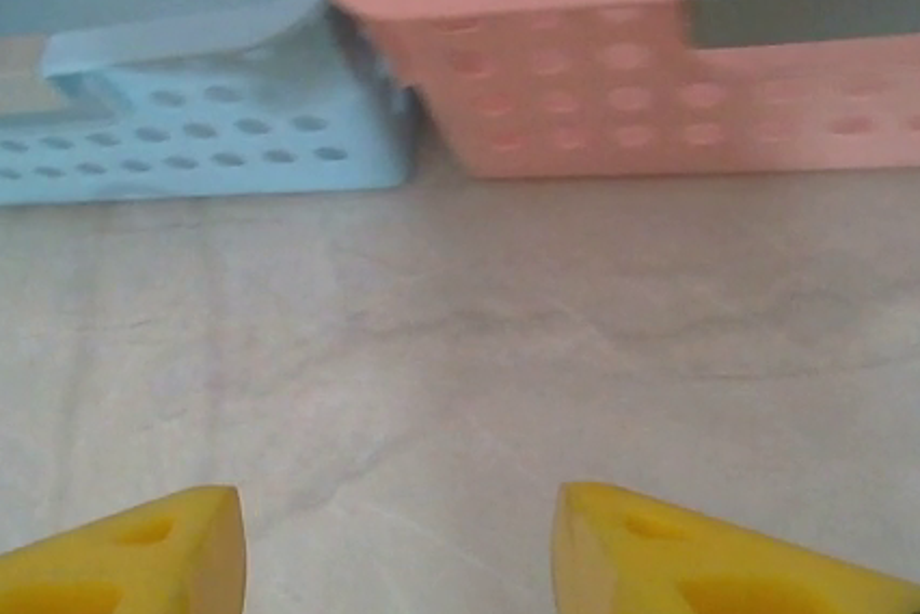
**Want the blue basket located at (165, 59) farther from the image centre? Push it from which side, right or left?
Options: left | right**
right

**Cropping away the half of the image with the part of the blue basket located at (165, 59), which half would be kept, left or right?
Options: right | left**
right

